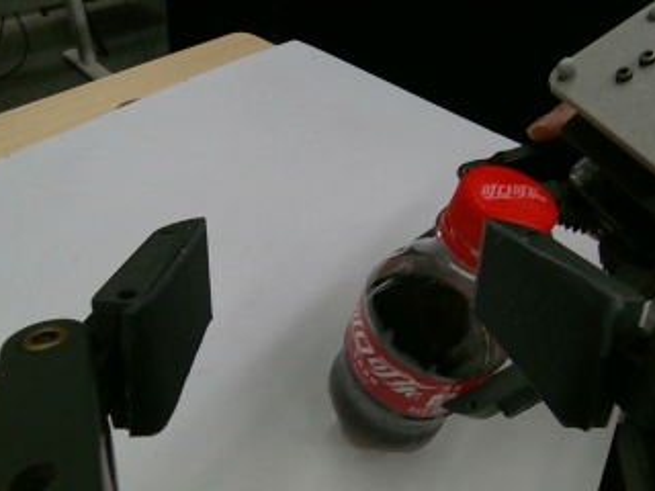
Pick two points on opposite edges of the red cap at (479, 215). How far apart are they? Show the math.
Real size ≈ 4.2 cm
Edge pixels: (441, 235), (540, 186)
Apparent size = sqrt((540 - 441)^2 + (235 - 186)^2) = 110 px
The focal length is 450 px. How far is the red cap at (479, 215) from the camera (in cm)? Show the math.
Depth = focal length * real size / apparent size = 450 * 4.2 / 110 = 17.2 cm
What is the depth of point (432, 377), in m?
0.173
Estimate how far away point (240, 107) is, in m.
0.471
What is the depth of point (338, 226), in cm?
37.5
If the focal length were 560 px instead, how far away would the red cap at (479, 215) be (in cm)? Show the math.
Depth = focal length * real size / apparent size = 560 * 4.2 / 110 = 21.4 cm
